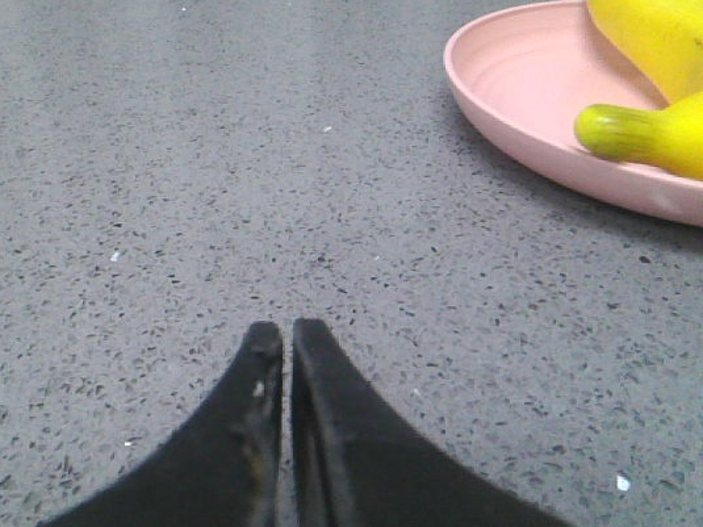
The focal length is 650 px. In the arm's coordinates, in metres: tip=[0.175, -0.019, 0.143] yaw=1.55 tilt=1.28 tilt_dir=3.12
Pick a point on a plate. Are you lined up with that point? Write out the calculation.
Plate: at (519, 83)
Where the gripper would land if lowered vertically: (275, 524)
Gap right in the image ≈ 0.119 m
Gap up in the image ≈ 0.226 m
Image right, in the arm's axes = (cos(yaw), sin(yaw)) = (cos(1.55), sin(1.55)) = (0.021, 1.000)
Image up, in the arm's axes = (-sin(yaw), cos(yaw)) = (-1.000, 0.021)
Move = gap right · image right + gap up · image up = 0.119 · (0.021, 1.000) + 0.226 · (-1.000, 0.021) = (-0.224, 0.124) m
Goal = tip + move = (0.175, -0.019) + (-0.224, 0.124) = (-0.049, 0.105) m
Distance to move = √((-0.224)² + 0.124²) = 0.256 m
Lined up (within 0.02 m)? 0.256 ≥ 0.02, so no
